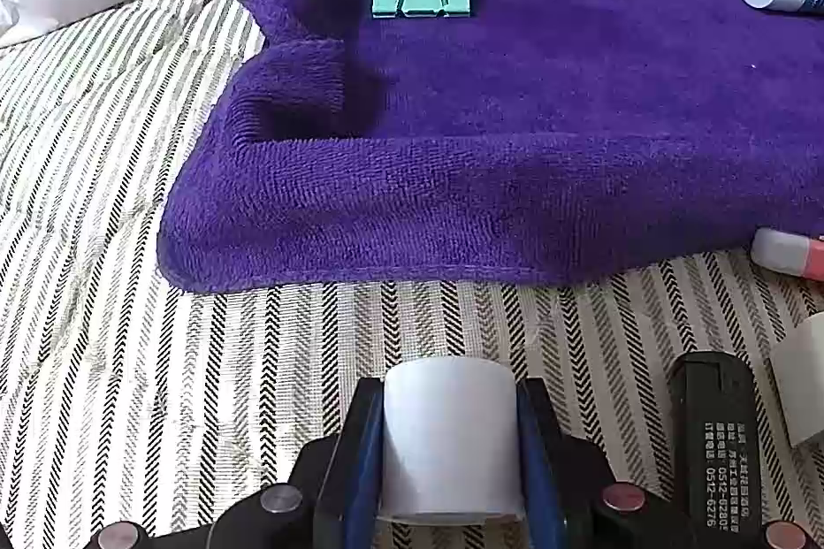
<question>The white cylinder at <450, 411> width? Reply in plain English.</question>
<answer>For the white cylinder at <450, 411>, the width is 2.6 cm.</answer>
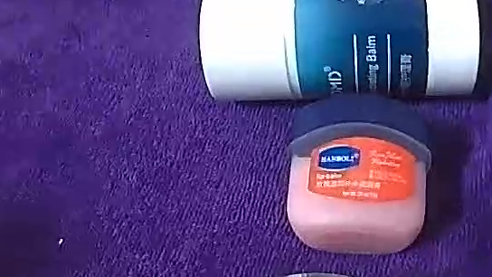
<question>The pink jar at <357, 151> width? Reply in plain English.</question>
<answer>For the pink jar at <357, 151>, the width is 3.3 cm.</answer>
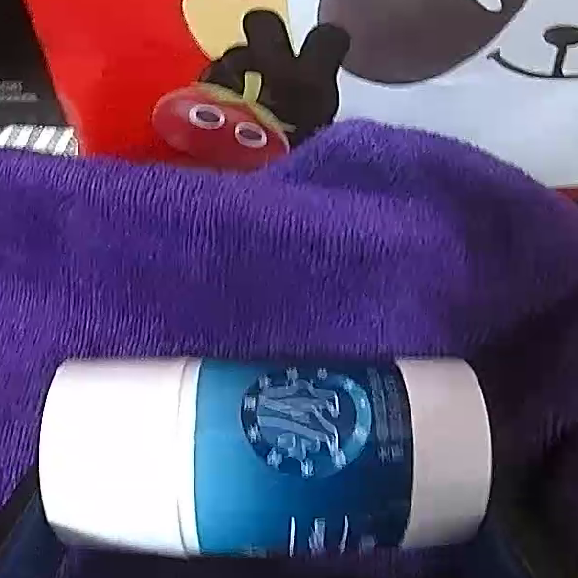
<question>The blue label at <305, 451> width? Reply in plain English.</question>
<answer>For the blue label at <305, 451>, the width is 3.5 cm.</answer>
